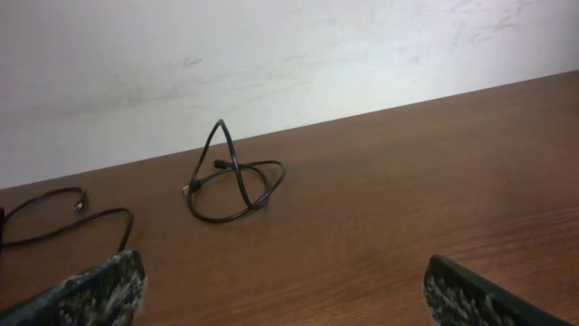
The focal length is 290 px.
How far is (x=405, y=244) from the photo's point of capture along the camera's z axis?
12.50 inches

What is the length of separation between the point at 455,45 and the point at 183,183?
2.035ft

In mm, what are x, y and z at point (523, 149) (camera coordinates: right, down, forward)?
(356, -21, 444)

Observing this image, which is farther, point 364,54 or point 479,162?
point 364,54

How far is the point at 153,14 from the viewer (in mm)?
498

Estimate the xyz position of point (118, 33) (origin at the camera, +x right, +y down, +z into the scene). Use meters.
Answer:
(-0.295, -0.225, 0.501)

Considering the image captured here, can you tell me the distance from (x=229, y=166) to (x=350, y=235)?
10.35 inches

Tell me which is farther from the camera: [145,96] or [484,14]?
[484,14]

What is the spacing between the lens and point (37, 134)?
21.60 inches

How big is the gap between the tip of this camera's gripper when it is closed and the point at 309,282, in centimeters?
21.5

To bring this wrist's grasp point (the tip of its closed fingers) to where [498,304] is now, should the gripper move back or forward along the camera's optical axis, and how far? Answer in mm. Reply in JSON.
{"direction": "back", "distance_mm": 30}

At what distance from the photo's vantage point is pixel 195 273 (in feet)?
1.057

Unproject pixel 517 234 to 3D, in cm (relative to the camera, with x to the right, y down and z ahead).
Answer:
(24.0, 7.4, 30.8)

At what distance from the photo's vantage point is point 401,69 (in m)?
0.625

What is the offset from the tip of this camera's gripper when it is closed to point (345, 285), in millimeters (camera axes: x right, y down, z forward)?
(54, 84, 188)

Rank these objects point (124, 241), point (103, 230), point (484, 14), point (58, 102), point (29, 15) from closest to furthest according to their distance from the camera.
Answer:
1. point (124, 241)
2. point (103, 230)
3. point (29, 15)
4. point (58, 102)
5. point (484, 14)

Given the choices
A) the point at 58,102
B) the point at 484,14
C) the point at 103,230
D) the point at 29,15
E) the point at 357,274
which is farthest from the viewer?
the point at 484,14

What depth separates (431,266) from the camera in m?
0.094

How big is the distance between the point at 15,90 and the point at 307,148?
52.3cm

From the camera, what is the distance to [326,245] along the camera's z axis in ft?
1.084

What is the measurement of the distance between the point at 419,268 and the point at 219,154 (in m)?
0.408

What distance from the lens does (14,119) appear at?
1.736ft

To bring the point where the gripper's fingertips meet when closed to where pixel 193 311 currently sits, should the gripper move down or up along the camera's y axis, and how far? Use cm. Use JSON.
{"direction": "down", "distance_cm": 10.8}

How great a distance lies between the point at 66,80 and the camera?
1.698 ft

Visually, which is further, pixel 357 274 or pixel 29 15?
pixel 29 15

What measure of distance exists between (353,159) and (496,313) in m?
0.426

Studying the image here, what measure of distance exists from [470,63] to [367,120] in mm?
277
